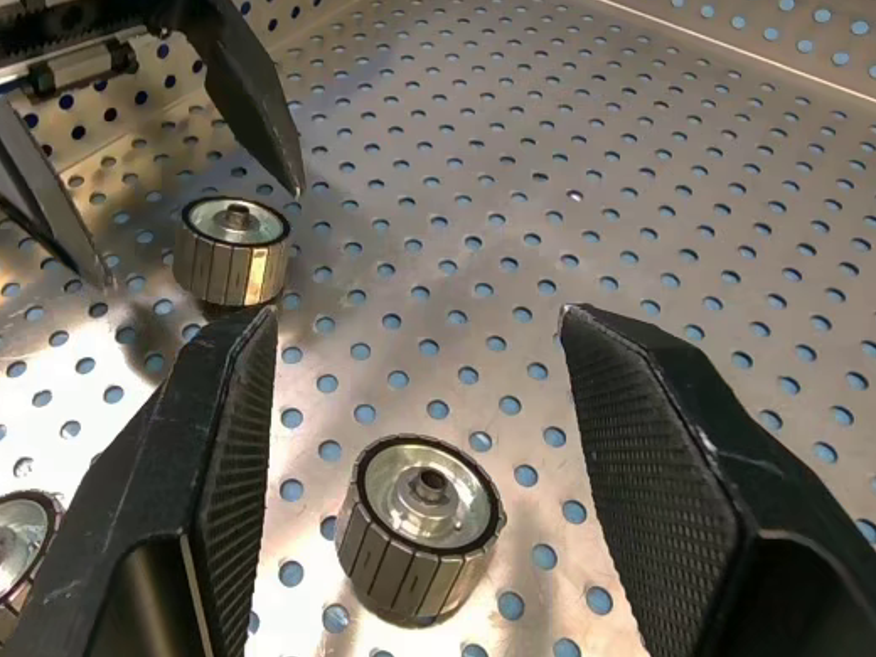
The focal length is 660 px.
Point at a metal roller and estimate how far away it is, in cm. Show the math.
Location: (423, 512)
Endpoints: (380, 613), (449, 446)
Apparent size = √((449 − 380)² + (613 − 446)²) = 181 px
Physical size ≈ 4.3 cm
Distance from the camera = focal length × physical size ÷ apparent size = 660 × 4.3 ÷ 181 = 15.7 cm
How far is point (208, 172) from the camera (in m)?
0.271
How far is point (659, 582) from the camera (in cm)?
7.0
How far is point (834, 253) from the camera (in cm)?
23.9
